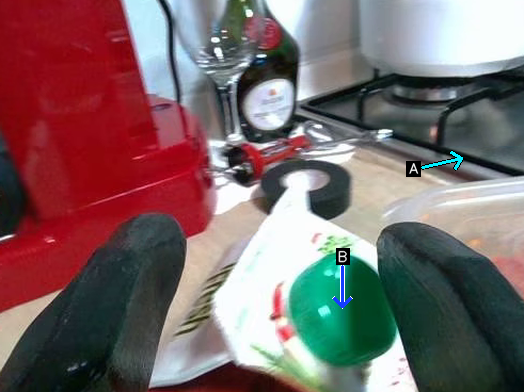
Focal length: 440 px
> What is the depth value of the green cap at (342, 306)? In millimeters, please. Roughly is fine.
roughly 99mm
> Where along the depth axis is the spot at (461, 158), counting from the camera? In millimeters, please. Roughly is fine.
roughly 358mm
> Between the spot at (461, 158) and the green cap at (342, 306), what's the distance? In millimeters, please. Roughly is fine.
roughly 302mm
